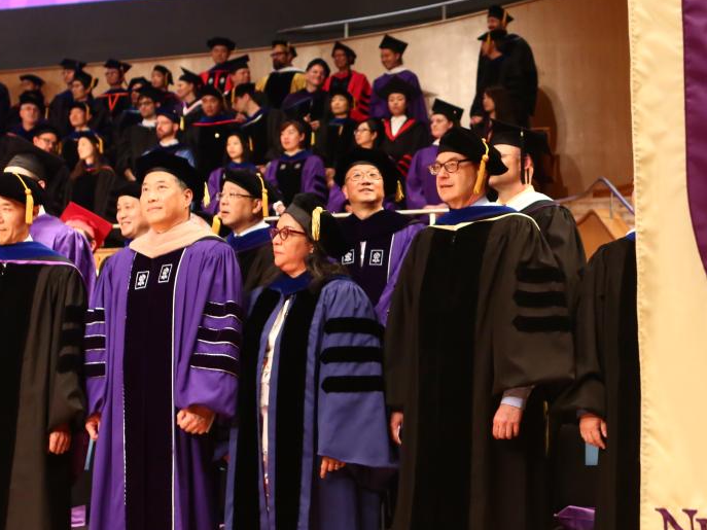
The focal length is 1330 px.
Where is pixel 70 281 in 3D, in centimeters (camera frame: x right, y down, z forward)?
(-107, 6, 523)

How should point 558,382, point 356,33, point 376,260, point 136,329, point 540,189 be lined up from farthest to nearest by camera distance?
point 356,33 → point 540,189 → point 376,260 → point 136,329 → point 558,382

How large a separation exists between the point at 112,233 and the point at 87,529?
4.92 metres

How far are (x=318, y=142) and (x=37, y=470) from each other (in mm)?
6176

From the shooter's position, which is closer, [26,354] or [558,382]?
[558,382]

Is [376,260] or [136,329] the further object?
[376,260]

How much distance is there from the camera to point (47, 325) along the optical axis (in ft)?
17.0

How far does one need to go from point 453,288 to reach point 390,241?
98.5 inches

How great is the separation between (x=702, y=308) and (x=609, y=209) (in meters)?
6.85

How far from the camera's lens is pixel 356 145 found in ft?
34.3

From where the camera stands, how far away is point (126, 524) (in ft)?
15.5

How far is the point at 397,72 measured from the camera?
38.3ft

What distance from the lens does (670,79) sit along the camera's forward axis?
239 centimetres

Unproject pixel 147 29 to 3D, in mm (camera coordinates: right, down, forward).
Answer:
(-2126, -2452, 14009)

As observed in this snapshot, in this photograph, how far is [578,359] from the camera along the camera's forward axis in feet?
14.0

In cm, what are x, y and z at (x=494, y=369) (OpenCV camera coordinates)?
(46, 34, 433)

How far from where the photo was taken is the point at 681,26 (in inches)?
94.2

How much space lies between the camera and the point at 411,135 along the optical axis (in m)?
10.9

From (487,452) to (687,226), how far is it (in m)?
2.06

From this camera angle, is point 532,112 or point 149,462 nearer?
point 149,462

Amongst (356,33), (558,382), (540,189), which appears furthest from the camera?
(356,33)

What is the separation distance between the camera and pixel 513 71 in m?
11.0

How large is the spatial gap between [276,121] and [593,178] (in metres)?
2.75
